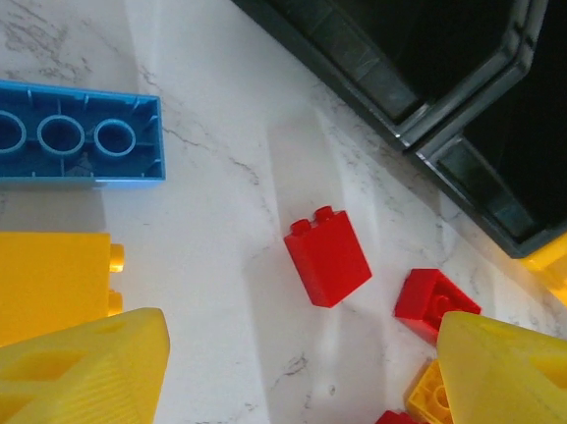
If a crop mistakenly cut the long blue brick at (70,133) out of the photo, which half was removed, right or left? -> Left
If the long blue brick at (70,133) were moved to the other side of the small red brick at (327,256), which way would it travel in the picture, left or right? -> Right
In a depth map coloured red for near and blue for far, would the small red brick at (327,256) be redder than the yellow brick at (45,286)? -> No
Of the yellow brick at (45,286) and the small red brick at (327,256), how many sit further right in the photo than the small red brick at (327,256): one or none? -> None
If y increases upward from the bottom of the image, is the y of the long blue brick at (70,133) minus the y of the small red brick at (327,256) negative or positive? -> Positive
